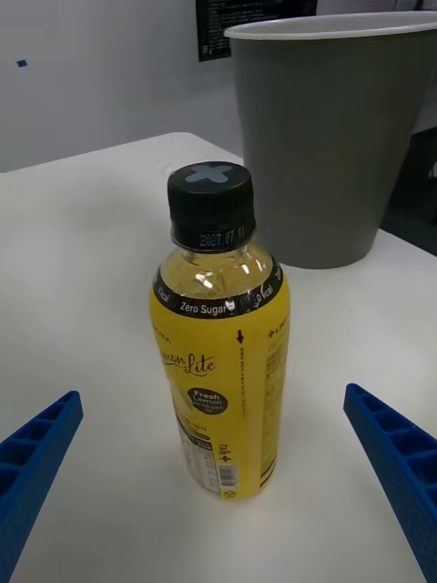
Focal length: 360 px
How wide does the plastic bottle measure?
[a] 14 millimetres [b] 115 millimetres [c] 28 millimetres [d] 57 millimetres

[d] 57 millimetres

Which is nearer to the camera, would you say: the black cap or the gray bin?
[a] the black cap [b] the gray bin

[a] the black cap

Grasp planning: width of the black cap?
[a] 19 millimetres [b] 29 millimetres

[b] 29 millimetres

